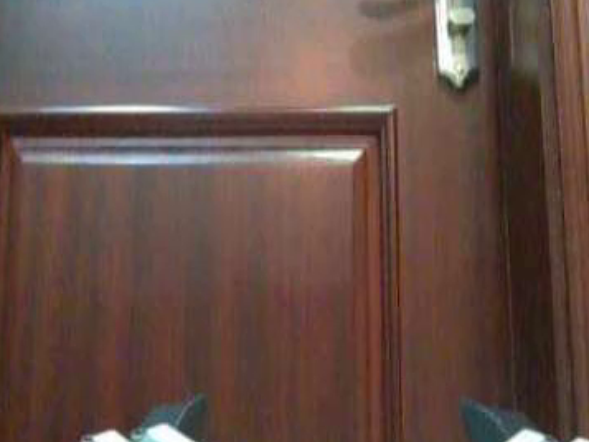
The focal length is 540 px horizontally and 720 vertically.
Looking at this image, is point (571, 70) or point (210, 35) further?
point (210, 35)

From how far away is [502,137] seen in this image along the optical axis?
0.577 metres

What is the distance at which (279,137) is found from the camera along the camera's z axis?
1.937 ft

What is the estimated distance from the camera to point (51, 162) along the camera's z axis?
0.586 m

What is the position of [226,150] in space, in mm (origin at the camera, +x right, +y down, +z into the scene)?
(-73, -57, 589)

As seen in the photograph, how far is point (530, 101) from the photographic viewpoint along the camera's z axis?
1.712 feet

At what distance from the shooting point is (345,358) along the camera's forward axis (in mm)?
565

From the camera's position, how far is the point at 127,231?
578 millimetres

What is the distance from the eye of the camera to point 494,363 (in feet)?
1.838

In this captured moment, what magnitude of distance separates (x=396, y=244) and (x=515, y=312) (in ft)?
0.429

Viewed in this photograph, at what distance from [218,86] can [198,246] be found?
133mm

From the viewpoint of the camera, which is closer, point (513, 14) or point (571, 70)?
point (571, 70)

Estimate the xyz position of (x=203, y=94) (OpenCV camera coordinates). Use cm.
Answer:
(-9.9, -10.3, 59.5)

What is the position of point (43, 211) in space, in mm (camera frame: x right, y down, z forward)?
(-265, -7, 579)

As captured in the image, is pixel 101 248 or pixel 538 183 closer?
pixel 538 183

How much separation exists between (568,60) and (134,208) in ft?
1.452

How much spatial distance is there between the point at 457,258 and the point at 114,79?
39.9 centimetres

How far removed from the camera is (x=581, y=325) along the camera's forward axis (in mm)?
459

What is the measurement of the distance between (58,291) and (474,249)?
1.445 feet

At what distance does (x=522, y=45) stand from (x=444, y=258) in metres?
0.180

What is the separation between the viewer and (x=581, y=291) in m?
0.463
